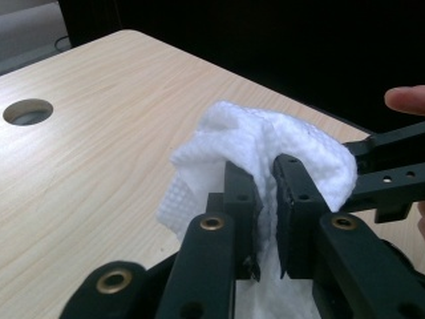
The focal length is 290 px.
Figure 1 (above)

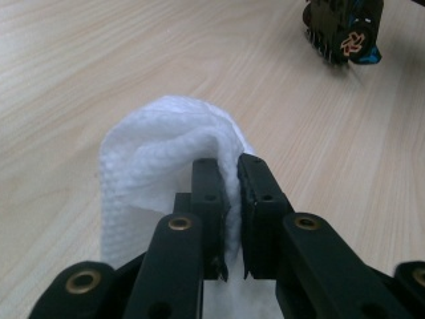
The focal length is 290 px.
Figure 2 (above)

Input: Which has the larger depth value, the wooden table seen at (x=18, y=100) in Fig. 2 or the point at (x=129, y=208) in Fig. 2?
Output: the wooden table seen at (x=18, y=100) in Fig. 2
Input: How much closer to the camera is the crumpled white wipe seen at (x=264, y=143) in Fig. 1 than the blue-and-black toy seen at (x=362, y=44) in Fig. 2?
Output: 108 mm
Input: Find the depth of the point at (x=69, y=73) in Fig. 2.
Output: 167 mm
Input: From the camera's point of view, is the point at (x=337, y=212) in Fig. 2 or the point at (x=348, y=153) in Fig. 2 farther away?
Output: the point at (x=348, y=153) in Fig. 2
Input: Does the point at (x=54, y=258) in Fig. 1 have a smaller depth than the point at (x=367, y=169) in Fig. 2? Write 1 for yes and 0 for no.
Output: 0
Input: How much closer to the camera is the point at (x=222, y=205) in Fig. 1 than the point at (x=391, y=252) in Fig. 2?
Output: 69 mm
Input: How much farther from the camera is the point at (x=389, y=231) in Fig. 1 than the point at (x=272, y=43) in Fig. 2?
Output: 51 mm
